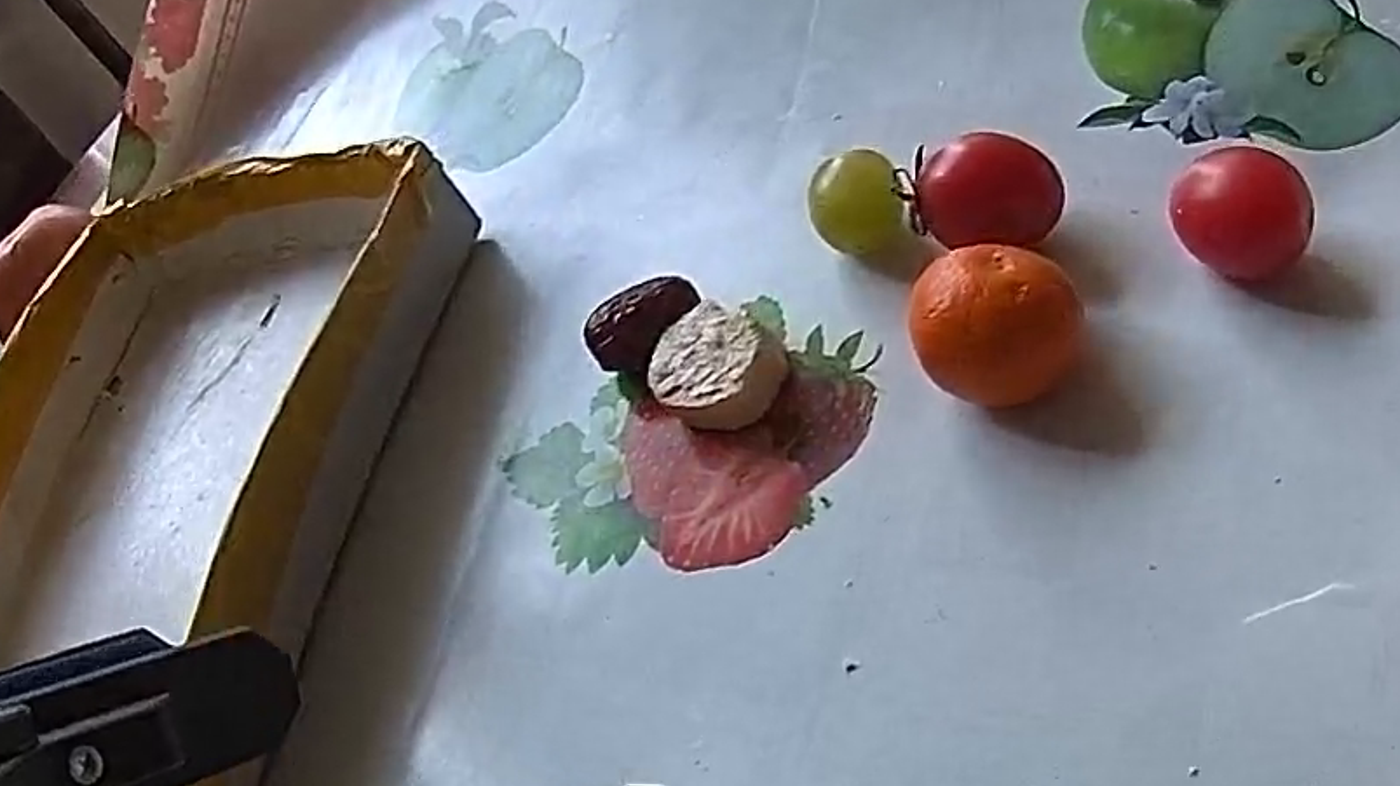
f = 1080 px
Input: Would turning the camera to the right make the tangerine at x=989, y=314 drift toward the edge of the frame?
Output: No.
Input: If the hand sits mid-frame, which side of it, left or right, has more room to spare because of the tangerine at x=989, y=314?
Output: Left.
